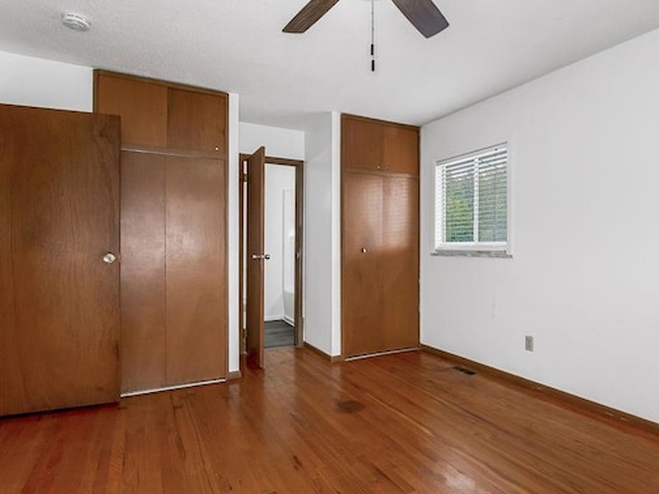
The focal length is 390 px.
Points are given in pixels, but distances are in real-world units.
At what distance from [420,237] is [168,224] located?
2.67 metres

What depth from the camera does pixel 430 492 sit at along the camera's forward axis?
1828 millimetres

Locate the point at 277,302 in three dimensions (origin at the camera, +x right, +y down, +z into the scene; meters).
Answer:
(-0.78, 0.85, 6.03)

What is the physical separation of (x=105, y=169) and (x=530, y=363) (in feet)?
11.9

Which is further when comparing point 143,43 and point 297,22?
point 143,43

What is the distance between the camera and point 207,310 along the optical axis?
11.2 ft

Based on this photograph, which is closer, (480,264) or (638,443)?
(638,443)

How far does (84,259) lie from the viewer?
2836 millimetres

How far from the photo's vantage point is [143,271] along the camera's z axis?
3.18 meters

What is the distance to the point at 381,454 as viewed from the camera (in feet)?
7.14

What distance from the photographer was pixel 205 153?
3.38 meters

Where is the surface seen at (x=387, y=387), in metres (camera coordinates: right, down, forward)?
(0.48, 1.16, 3.23)

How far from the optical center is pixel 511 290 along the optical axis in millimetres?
3370

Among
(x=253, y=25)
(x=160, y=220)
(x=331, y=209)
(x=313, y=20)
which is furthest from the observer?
(x=331, y=209)

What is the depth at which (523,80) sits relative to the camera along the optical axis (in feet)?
10.4

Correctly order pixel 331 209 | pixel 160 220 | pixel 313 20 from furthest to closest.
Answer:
pixel 331 209 > pixel 160 220 > pixel 313 20

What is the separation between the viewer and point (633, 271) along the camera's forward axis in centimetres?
254

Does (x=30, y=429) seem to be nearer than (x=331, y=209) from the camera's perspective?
Yes

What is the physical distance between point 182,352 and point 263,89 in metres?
2.33

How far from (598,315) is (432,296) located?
1737 millimetres

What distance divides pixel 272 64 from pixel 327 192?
1449mm

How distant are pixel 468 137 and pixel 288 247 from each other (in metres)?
3.07

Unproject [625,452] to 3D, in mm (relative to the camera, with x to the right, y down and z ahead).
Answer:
(1675, 1164, 2162)
